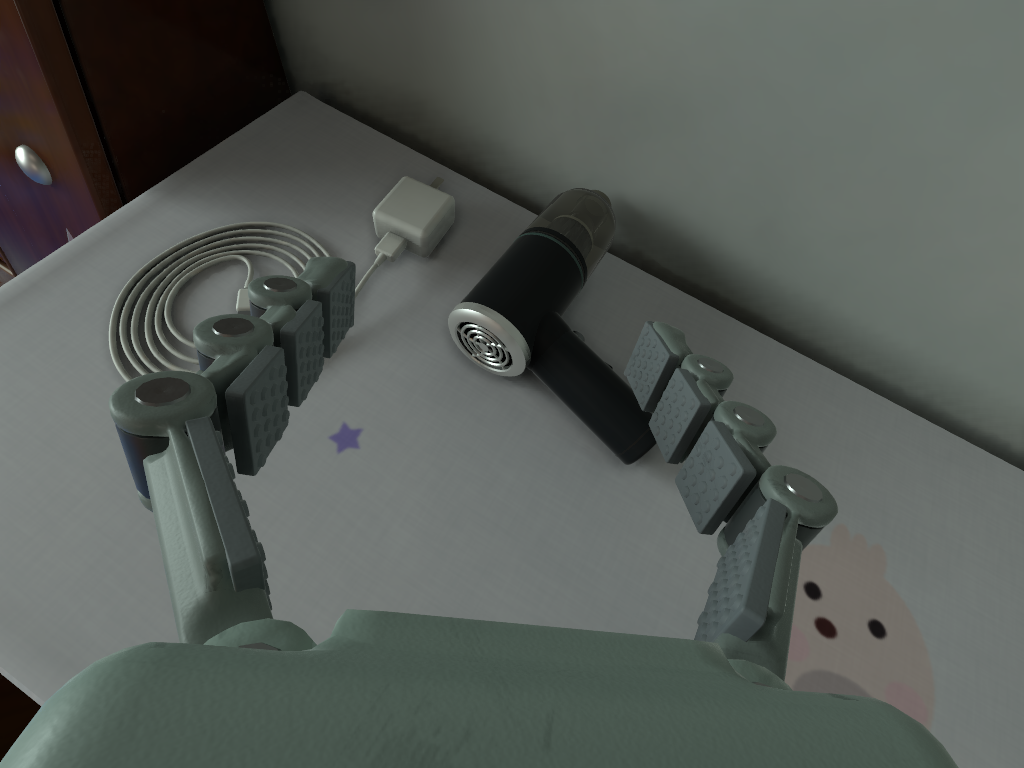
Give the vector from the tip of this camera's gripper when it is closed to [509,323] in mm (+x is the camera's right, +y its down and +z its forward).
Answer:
(2, -18, 112)

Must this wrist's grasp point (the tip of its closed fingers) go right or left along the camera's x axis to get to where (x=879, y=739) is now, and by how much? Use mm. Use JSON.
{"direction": "right", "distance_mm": 38}

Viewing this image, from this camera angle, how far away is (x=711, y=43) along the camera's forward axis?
0.823 ft

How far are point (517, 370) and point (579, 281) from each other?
75mm

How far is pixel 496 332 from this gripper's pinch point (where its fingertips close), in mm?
114

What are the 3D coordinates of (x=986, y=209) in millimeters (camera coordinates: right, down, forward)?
(254, -93, 245)

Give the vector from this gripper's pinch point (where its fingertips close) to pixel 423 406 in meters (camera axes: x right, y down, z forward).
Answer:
(-0.053, 0.031, 0.143)

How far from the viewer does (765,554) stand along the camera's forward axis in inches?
3.14

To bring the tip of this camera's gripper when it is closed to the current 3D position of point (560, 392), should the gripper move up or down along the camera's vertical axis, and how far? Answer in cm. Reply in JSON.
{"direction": "down", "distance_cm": 2.1}

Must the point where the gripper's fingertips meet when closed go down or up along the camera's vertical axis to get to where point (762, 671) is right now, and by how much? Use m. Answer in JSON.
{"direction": "down", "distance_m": 0.055}

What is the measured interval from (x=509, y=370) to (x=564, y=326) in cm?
4.4

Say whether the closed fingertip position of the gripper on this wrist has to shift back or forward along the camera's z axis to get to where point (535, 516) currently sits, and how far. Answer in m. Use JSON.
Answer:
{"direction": "forward", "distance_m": 0.121}

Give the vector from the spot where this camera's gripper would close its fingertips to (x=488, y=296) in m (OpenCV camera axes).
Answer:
(-0.010, -0.035, 0.119)

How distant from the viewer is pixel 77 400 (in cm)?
26.6

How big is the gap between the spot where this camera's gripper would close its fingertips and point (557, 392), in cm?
13.9

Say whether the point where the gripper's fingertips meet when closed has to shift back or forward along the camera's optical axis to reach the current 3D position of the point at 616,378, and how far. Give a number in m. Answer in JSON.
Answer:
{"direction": "forward", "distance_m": 0.127}

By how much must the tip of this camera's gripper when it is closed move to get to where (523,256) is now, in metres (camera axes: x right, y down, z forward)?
(0.011, -0.063, 0.136)

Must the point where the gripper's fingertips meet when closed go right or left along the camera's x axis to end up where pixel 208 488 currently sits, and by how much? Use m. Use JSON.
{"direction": "left", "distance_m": 0.040}

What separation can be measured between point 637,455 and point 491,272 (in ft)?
0.465

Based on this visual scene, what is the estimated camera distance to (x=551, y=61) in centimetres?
30.2
